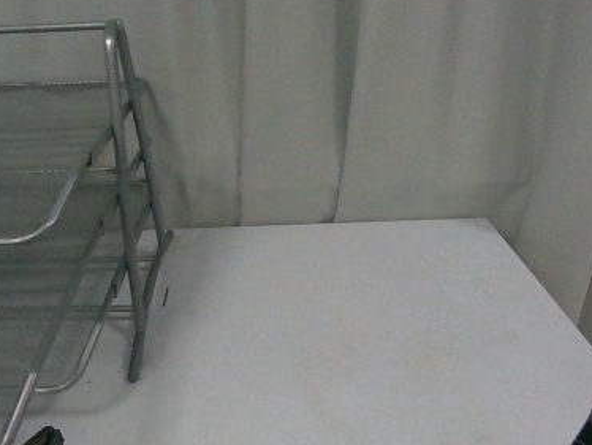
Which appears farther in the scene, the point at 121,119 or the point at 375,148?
the point at 375,148

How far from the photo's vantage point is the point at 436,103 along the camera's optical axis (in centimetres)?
71.3

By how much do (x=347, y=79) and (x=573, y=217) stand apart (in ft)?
0.95

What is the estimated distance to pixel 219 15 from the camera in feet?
2.13

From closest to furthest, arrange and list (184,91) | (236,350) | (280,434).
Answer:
(280,434), (236,350), (184,91)

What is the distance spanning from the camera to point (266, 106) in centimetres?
68.4

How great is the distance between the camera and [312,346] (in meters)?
0.56

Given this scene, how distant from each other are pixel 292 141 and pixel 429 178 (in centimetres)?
17.2

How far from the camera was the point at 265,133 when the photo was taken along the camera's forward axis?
69.8 centimetres

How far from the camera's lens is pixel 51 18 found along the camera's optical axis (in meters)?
0.63

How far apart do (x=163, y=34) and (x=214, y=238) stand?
0.24m

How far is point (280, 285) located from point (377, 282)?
0.10 meters

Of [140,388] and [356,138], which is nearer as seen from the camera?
[140,388]

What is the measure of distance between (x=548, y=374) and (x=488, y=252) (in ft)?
0.70

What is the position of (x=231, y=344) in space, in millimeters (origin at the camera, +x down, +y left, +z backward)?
(110, 58, -558)

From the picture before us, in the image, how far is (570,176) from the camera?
708 millimetres

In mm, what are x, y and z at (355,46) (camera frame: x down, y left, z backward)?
(-179, -60, -678)

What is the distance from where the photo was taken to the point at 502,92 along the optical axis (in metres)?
0.72

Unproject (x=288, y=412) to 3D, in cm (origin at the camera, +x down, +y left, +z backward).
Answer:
(14.7, 0.6, -47.9)

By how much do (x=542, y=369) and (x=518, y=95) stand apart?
326mm

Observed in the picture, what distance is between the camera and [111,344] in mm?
551

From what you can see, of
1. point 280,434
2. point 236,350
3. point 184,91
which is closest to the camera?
point 280,434

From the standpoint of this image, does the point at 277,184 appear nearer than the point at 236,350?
No
